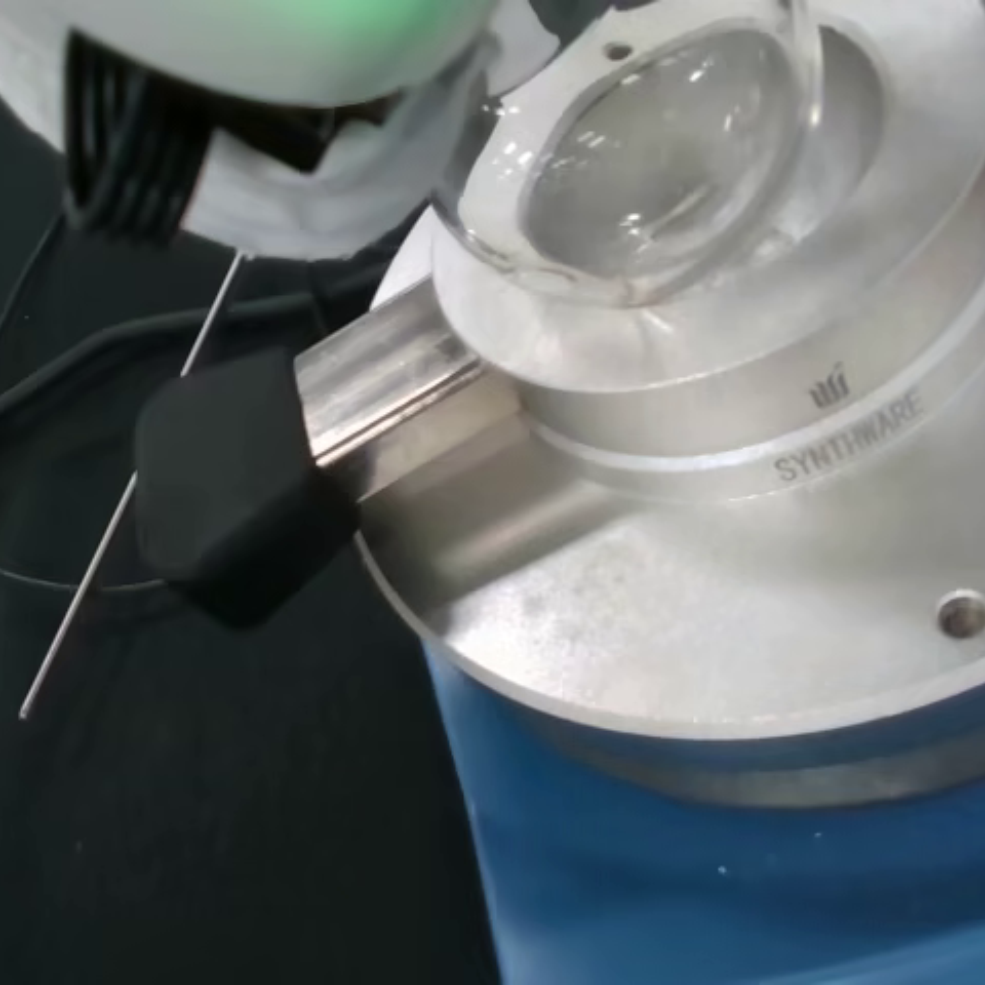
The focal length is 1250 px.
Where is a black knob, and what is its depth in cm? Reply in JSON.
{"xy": [237, 501], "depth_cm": 18.8}
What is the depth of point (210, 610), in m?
0.192
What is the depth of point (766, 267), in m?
0.159
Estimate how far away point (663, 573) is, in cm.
17.6
